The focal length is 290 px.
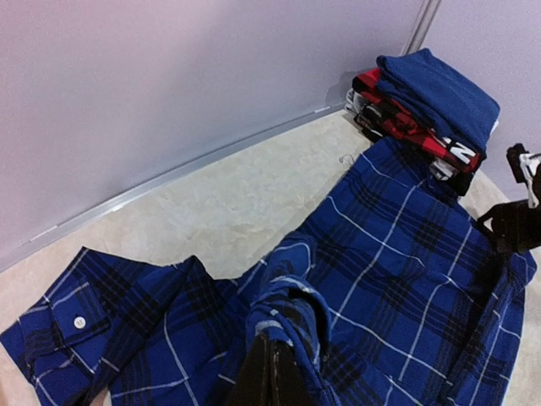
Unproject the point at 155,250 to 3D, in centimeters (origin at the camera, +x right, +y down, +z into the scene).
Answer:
(-12.9, 6.0, 30.9)

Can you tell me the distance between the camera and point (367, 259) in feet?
1.088

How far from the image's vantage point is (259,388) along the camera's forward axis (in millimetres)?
60

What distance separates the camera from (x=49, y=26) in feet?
0.527

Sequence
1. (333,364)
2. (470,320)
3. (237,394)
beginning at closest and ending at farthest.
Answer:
1. (237,394)
2. (333,364)
3. (470,320)

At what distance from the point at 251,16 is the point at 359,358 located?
15.79 inches

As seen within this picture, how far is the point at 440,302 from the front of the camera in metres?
0.312

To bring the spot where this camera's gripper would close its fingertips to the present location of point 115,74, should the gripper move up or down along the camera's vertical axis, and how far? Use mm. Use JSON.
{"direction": "up", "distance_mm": 176}

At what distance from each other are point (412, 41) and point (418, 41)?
0.016 metres

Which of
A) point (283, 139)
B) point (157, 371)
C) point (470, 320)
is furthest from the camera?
point (283, 139)

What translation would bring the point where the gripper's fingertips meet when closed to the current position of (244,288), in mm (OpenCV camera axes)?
(-24, 38, 191)

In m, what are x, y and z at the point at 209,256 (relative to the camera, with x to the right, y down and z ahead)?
(-0.067, 0.066, 0.317)

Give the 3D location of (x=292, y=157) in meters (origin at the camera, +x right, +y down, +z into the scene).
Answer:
(0.036, -0.062, 0.431)

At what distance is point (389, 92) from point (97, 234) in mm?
464

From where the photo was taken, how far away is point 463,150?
0.357m

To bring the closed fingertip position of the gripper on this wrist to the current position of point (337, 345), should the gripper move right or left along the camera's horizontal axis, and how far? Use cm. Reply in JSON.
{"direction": "right", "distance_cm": 7.3}

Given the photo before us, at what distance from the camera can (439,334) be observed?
288 millimetres

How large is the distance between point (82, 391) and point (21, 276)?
16.5cm

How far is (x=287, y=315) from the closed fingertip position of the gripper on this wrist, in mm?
14

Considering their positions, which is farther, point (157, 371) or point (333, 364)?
point (333, 364)

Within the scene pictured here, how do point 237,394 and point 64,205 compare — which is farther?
point 64,205

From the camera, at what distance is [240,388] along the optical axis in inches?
2.38

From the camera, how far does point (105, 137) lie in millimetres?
283

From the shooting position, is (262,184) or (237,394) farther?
(262,184)

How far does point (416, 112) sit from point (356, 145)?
0.122 metres

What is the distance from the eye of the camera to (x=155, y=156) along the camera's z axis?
0.359 m

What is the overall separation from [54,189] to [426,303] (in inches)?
18.77
